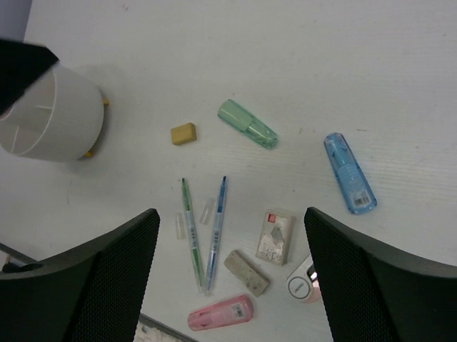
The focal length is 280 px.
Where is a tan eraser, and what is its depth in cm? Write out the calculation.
Pixel: (183, 133)
Edges: (181, 125), (186, 142)
Size in the image = sqrt((186 - 181)^2 + (142 - 125)^2) = 18 px
True size: about 2.4 cm
Depth = focal length * true size / size in the image = 280 * 2.4 / 18 = 37.3 cm
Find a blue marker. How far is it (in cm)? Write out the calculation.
Pixel: (216, 235)
Edges: (207, 294), (224, 176)
Size in the image = sqrt((224 - 207)^2 + (294 - 176)^2) = 119 px
True size: about 14.4 cm
Depth = focal length * true size / size in the image = 280 * 14.4 / 119 = 33.9 cm
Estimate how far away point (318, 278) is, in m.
0.129
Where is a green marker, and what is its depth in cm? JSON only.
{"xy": [248, 123], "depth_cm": 33.0}
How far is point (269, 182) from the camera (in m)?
0.322
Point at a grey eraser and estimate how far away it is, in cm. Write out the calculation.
Pixel: (248, 272)
Edges: (228, 254), (264, 290)
Size in the image = sqrt((264 - 228)^2 + (290 - 254)^2) = 51 px
True size: about 5.5 cm
Depth = focal length * true size / size in the image = 280 * 5.5 / 51 = 30.2 cm
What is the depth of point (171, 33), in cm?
41.8
